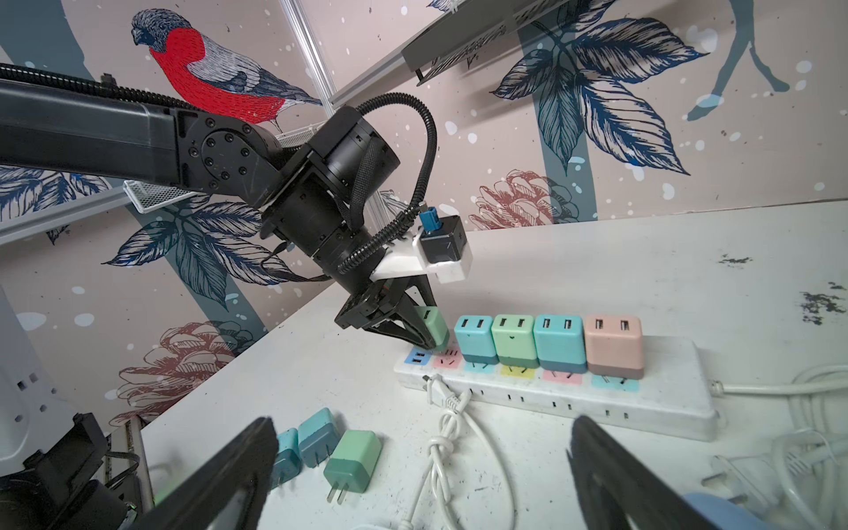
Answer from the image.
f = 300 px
Operator: If the pink socket were put where the power strip is and the power strip where the pink socket is, would the power strip be moving toward the camera? Format: JSON
Robot: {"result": "no"}
Operator: To slide the power strip toward the pink socket, which way should I push it, left or right, from the camera's view? Format: JSON
Robot: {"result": "left"}
Operator: If a background remover erased everything farther away than the nearer of the power strip and the pink socket, would the power strip be erased? Format: JSON
Robot: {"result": "no"}
Operator: If the image were rotated 90 degrees clockwise, would the power strip be above or below the pink socket? Format: JSON
Robot: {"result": "below"}
Operator: To slide the pink charger at 613,346 away from the blue charger at 475,339, which way do I push it, left or right, from the camera's view? Format: JSON
Robot: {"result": "right"}
Operator: If this image were rotated 180 degrees, on which side of the blue charger at 475,339 would the pink charger at 613,346 be, left or right? Format: JSON
Robot: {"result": "left"}
